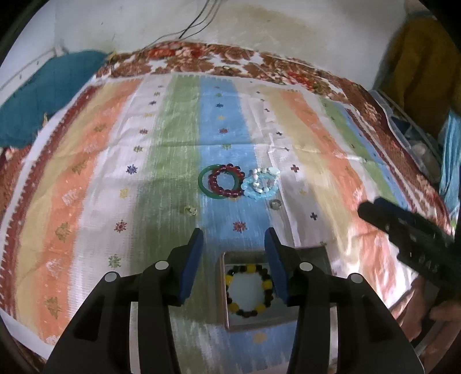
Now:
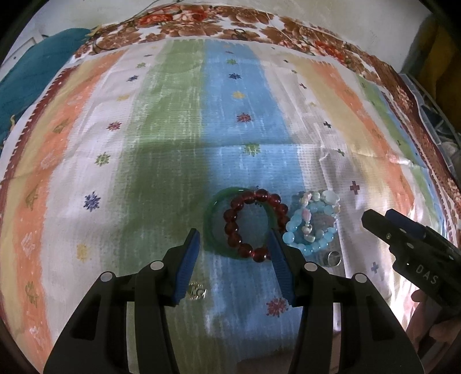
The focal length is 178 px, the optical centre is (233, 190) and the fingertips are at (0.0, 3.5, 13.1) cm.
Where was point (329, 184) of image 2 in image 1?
[274, 165]
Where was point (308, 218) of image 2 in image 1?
[256, 178]
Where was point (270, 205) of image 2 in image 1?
[235, 172]
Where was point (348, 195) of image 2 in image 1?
[289, 172]
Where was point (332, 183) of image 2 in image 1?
[277, 164]
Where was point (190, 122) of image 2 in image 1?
[191, 132]
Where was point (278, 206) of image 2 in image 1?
[239, 172]
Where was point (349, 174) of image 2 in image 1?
[291, 160]
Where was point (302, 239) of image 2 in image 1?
[253, 189]
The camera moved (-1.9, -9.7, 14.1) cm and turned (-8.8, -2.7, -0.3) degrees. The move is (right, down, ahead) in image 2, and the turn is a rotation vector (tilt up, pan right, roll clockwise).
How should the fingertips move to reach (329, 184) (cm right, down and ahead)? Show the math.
Match in image 1: (274, 165)
Lens distortion: large, but it has little effect on this depth
With the camera's turn undone = (274, 165) rotated by (8.8, 2.7, 0.3) degrees = (285, 136)
Parallax in y = 136 − 184 = -48 px
Pixels from centre = 136 − 190 = -54 px
Depth = (focal length × move down − pixels from centre × move ahead) / parallax = (178 × (-9.7) − (-54) × 14.1) / (-48) = (-1726.6 − (-761.4)) / (-48) = -965.2 / (-48) = 20.1 cm
Right of the camera ≈ 12.1 cm
Down from the camera ≈ -0.7 cm
From the fingertips = (right, down, depth) − fingertips = (12.1, -0.7, 20.1) − (0.0, 3.5, 13.1) = (12.1, -4.2, 7.0) cm
Between the fingers? no
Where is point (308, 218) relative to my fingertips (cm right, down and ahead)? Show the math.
Match in image 1: (256, 178)
Lens distortion: small
With the camera's turn undone = (256, 178) rotated by (8.8, 2.7, 0.3) degrees = (265, 150)
Parallax in y = 150 − 218 = -68 px
Pixels from centre = 150 − 190 = -40 px
Depth = (focal length × move down − pixels from centre × move ahead) / parallax = (178 × (-9.7) − (-40) × 14.1) / (-68) = (-1726.6 − (-564)) / (-68) = -1162.6 / (-68) = 17.1 cm
Right of the camera ≈ 7.8 cm
Down from the camera ≈ 3.0 cm
From the fingertips = (right, down, depth) − fingertips = (7.8, 3.0, 17.1) − (0.0, 3.5, 13.1) = (7.8, -0.5, 4.0) cm
Between the fingers? no
